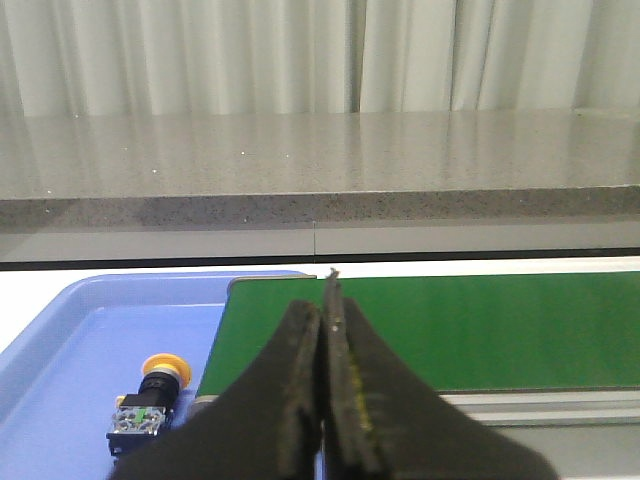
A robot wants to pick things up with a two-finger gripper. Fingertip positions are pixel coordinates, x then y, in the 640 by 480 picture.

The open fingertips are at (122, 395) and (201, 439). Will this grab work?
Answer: Yes

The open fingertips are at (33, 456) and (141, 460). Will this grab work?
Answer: No

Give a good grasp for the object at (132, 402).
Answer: [[109, 416], [189, 415]]

